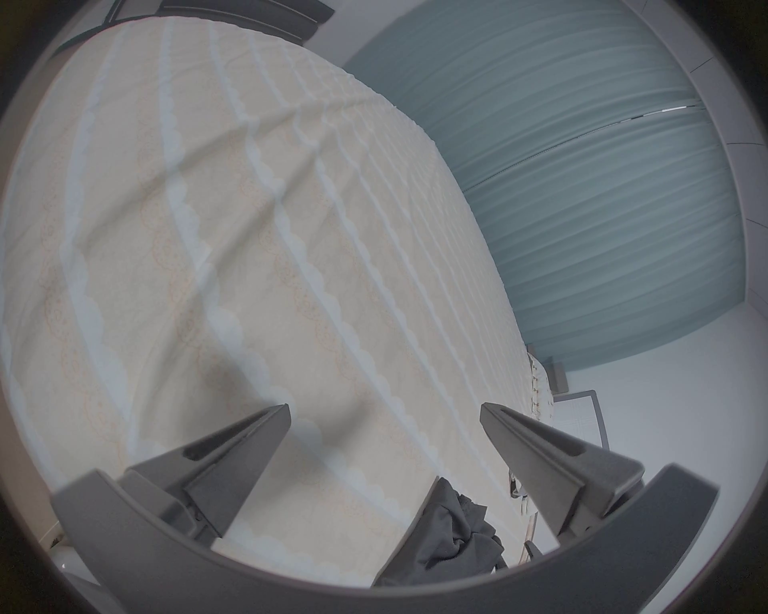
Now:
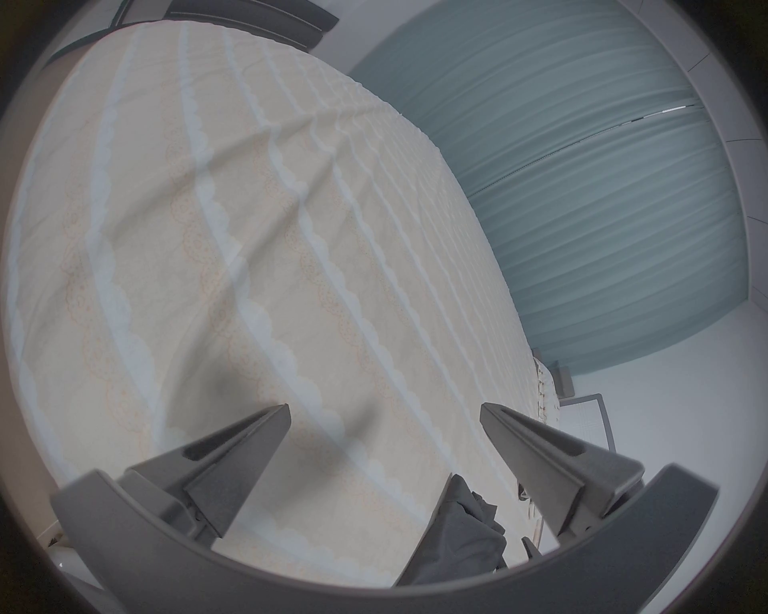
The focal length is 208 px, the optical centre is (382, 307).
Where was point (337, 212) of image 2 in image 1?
[317, 209]
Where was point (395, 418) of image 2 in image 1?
[376, 425]
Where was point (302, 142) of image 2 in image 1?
[283, 137]
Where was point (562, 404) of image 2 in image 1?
[556, 400]
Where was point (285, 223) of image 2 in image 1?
[259, 223]
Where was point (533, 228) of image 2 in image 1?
[528, 224]
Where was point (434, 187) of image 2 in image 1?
[427, 181]
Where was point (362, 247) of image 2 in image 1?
[344, 246]
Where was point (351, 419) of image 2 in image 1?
[328, 427]
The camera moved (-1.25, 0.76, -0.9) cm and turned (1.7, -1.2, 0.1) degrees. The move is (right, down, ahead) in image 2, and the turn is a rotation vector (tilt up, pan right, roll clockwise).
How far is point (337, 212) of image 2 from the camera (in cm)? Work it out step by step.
In image 1: (317, 209)
Lens distortion: too large to triangulate
Depth ≈ 19.7 cm
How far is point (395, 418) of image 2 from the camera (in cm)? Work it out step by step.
In image 1: (376, 425)
Lens distortion: too large to triangulate
Depth ≈ 17.3 cm
